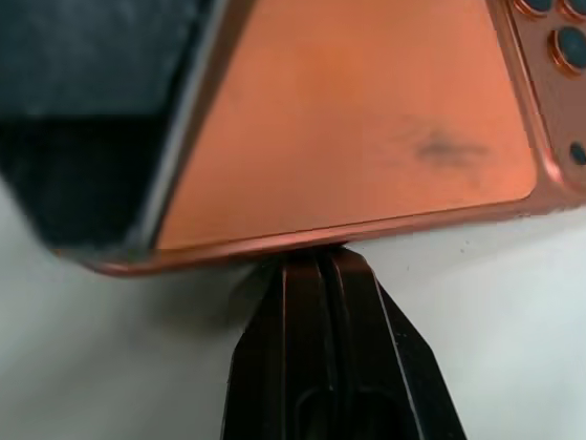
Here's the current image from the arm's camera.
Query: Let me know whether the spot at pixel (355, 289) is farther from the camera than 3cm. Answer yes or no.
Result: yes
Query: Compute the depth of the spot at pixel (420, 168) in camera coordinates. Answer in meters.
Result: 0.096m
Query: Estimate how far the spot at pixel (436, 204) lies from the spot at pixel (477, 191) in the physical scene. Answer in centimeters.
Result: 1.4cm
